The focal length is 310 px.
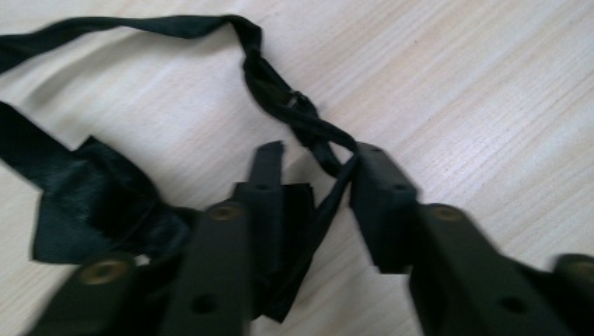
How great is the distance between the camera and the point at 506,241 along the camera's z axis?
11.7 centimetres

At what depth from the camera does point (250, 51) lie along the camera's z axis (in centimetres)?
11.6

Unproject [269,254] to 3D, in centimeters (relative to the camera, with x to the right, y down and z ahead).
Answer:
(-0.7, 2.2, 7.8)

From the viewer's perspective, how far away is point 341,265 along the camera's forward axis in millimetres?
117

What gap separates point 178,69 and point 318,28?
0.058 m

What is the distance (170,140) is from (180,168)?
0.46 inches

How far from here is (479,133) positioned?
118mm

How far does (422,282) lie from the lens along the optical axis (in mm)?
68

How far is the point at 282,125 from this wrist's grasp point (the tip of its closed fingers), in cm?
2.5

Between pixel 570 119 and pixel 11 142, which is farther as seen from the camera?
pixel 570 119

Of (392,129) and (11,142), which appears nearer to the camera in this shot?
(11,142)

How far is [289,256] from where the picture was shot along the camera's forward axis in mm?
93

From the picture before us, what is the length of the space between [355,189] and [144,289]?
62mm

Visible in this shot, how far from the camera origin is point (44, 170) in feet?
0.285

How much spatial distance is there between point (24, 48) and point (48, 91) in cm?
1.6

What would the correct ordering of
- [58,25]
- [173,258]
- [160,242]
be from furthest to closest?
[58,25], [160,242], [173,258]

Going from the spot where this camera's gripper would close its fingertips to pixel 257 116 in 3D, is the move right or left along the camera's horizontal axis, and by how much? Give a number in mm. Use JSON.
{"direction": "left", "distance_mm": 26}

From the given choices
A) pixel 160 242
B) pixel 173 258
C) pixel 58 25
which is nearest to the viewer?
pixel 173 258

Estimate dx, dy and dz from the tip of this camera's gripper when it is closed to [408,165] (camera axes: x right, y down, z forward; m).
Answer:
(0.033, -0.003, 0.007)

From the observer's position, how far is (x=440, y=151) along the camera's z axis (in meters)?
0.118

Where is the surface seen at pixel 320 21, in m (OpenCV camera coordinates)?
(0.009, -0.058, 0.120)

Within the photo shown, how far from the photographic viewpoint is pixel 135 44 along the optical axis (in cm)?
12.0

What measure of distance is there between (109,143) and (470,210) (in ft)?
0.470

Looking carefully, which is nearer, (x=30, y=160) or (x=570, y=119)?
(x=30, y=160)

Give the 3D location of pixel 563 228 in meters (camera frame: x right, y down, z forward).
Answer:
(0.103, 0.024, 0.117)

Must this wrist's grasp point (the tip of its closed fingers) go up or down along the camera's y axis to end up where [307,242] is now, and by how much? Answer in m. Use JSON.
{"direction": "down", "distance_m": 0.021}

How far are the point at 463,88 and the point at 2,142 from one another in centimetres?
15.4
